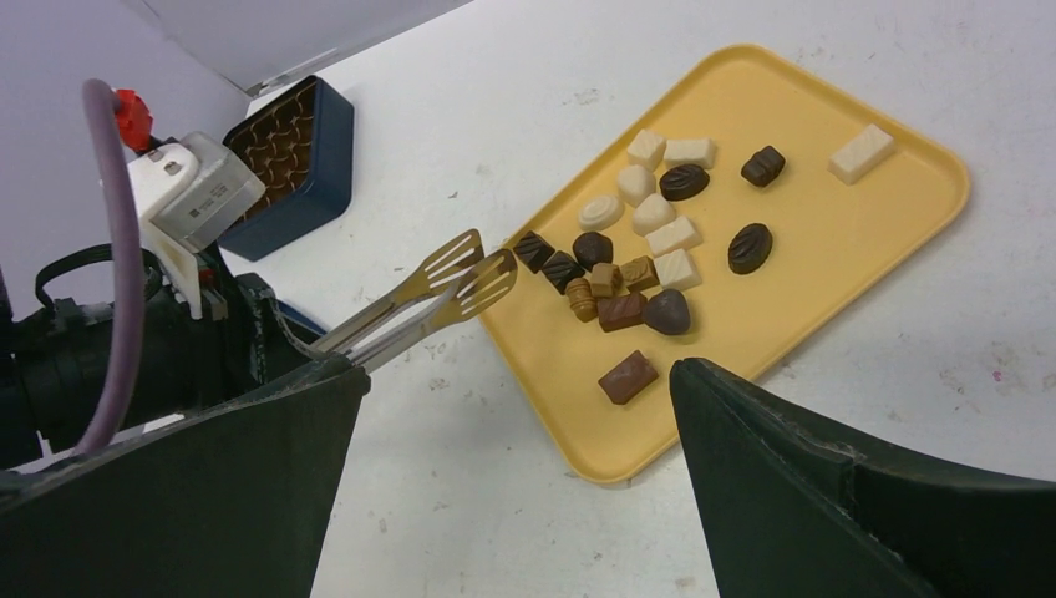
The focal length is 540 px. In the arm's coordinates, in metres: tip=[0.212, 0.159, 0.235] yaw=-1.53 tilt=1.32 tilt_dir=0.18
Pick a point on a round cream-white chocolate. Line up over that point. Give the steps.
Round cream-white chocolate: at (599, 214)
Where the gripper would land: (704, 458)
Gap right in the picture ~ -0.054 m
Gap up in the picture ~ 0.188 m
Picture right, in the arm's axes = (cos(yaw), sin(yaw)) = (cos(-1.53), sin(-1.53)) = (0.041, -0.999)
Picture up, in the arm's axes = (-sin(yaw), cos(yaw)) = (0.999, 0.041)
Move = gap right * picture right + gap up * picture up = -0.054 * (0.041, -0.999) + 0.188 * (0.999, 0.041) = (0.186, 0.062) m
Goal = tip + move = (0.212, 0.159) + (0.186, 0.062) = (0.398, 0.221) m
Length of the move = sqrt(0.186**2 + 0.062**2) = 0.196 m
Already lined up (within 0.02 m)? 0.196 >= 0.02, so no
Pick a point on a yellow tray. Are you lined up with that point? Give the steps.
Yellow tray: at (750, 102)
Where the gripper would land: (704, 458)
Gap right in the picture ~ 0.069 m
Gap up in the picture ~ 0.256 m
Picture right, in the arm's axes = (cos(yaw), sin(yaw)) = (cos(-1.53), sin(-1.53)) = (0.041, -0.999)
Picture up, in the arm's axes = (-sin(yaw), cos(yaw)) = (0.999, 0.041)
Move = gap right * picture right + gap up * picture up = 0.069 * (0.041, -0.999) + 0.256 * (0.999, 0.041) = (0.259, -0.058) m
Goal = tip + move = (0.212, 0.159) + (0.259, -0.058) = (0.471, 0.101) m
Length of the move = sqrt(0.259**2 + (-0.058)**2) = 0.265 m
Lined up (within 0.02 m)? 0.265 >= 0.02, so no
